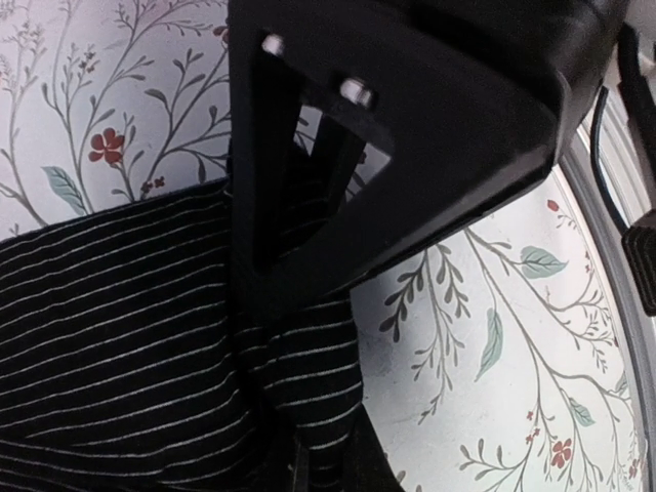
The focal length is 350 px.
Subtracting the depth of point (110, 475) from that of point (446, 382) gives 39 mm.
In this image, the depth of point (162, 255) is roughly 100 mm.
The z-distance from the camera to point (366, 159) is 127 mm.
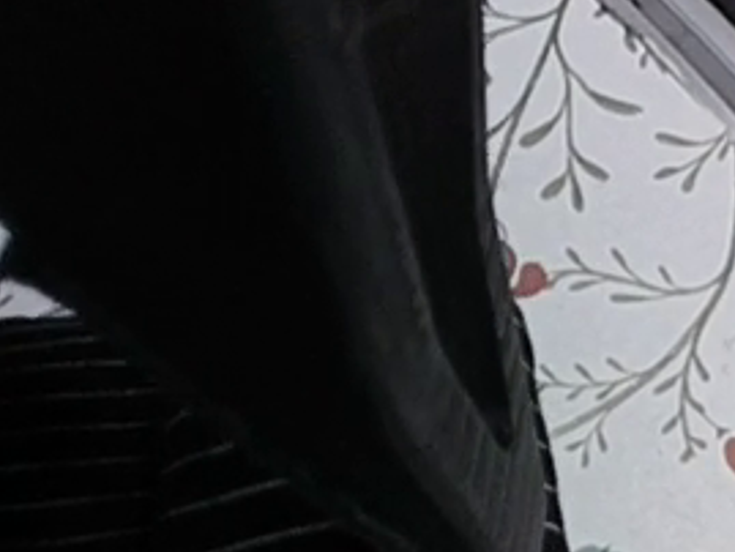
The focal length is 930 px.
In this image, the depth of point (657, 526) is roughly 126 mm.
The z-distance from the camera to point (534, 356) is 143 mm.
